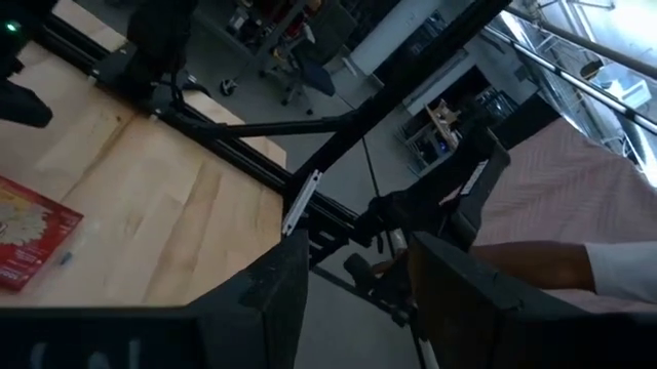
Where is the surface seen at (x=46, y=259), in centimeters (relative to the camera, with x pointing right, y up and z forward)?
(-30.5, -7.7, 35.3)

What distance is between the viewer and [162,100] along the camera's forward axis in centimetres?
62.0

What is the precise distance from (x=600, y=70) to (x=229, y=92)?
4339 millimetres

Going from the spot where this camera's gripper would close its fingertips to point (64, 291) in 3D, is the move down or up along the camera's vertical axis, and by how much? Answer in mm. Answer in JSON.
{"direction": "down", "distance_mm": 91}

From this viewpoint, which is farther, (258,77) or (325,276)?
(258,77)

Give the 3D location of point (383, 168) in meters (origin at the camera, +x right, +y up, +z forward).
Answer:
(0.711, 0.259, 4.483)

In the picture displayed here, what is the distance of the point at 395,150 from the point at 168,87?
5081 mm

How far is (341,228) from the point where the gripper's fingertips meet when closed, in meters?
0.73

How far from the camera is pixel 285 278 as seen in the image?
0.238ft

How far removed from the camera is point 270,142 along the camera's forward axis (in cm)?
86.4

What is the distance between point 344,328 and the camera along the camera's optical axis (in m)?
1.91

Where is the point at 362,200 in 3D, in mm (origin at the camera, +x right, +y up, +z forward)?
(324, -126, 3345)

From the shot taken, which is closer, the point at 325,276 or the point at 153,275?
the point at 153,275

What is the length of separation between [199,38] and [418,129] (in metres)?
4.10

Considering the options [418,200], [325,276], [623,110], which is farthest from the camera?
[623,110]

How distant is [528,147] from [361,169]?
69.06 inches

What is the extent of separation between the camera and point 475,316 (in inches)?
2.56

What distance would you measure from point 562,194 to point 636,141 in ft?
8.40

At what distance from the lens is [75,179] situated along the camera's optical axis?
1.417 feet

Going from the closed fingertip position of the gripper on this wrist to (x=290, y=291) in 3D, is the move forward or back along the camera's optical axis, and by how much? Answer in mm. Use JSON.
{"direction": "back", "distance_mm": 31}

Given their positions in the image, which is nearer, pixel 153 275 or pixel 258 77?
pixel 153 275

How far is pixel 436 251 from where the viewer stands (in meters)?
0.09

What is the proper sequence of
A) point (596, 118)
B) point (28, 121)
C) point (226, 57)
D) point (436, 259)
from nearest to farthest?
point (436, 259) < point (28, 121) < point (226, 57) < point (596, 118)

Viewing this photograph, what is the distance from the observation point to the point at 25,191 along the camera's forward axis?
379 mm

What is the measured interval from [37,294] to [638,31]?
183.29 inches

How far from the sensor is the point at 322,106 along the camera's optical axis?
4095 millimetres

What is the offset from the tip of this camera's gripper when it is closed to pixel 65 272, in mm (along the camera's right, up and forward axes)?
(-300, -73, 250)
